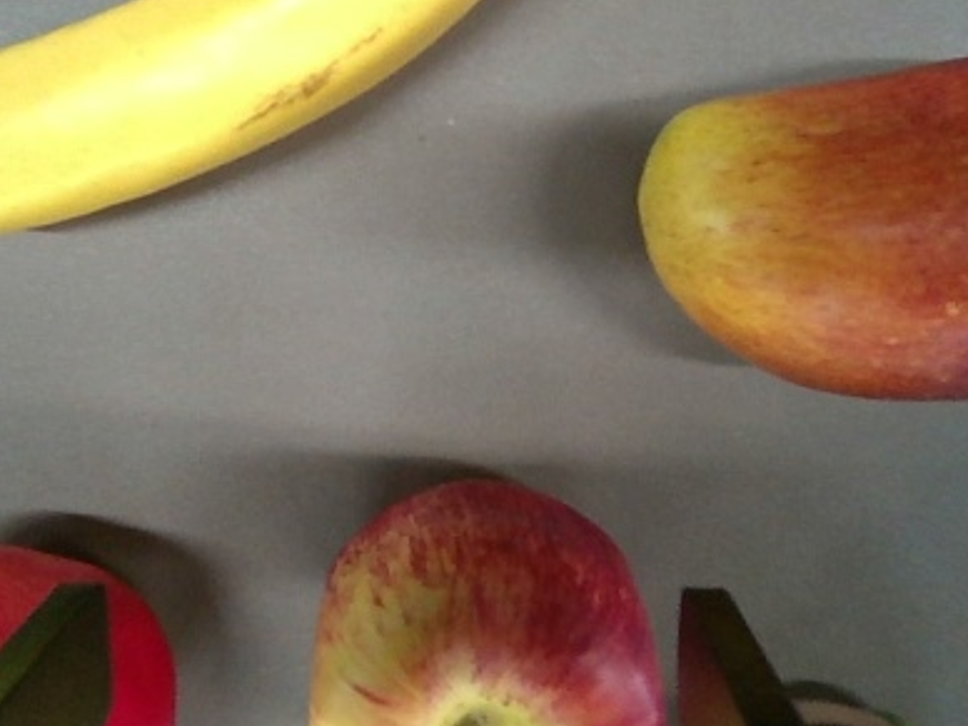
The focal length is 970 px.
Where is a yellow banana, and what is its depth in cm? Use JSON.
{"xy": [123, 103], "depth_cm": 18.3}
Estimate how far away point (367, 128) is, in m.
0.217
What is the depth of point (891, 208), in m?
0.163
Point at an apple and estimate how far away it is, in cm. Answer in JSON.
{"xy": [487, 719], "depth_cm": 16.8}
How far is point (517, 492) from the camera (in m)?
0.206
